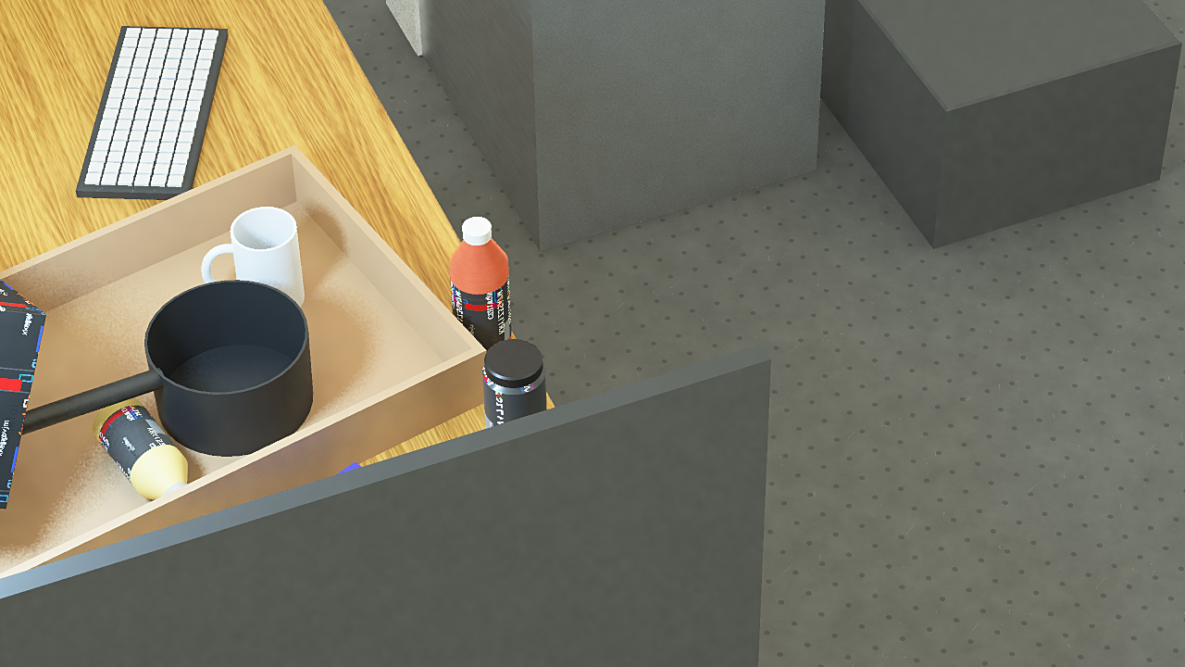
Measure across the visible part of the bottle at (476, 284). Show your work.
Actual span ≈ 6.0 cm
Edge pixels: (451, 286), (508, 282)
Apparent span = √((508 − 451)² + (286 − 282)²) = 57 px
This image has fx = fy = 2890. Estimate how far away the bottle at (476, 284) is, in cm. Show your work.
Depth = focal length × actual span ÷ apparent span = 2890 × 6.0 ÷ 57 = 304.2 cm
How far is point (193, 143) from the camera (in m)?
3.350
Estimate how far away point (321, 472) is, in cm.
297.7
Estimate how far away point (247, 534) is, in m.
2.280
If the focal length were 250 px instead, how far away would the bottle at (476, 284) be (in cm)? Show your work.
Depth = focal length × actual span ÷ apparent span = 250 × 6.0 ÷ 57 = 26.3 cm
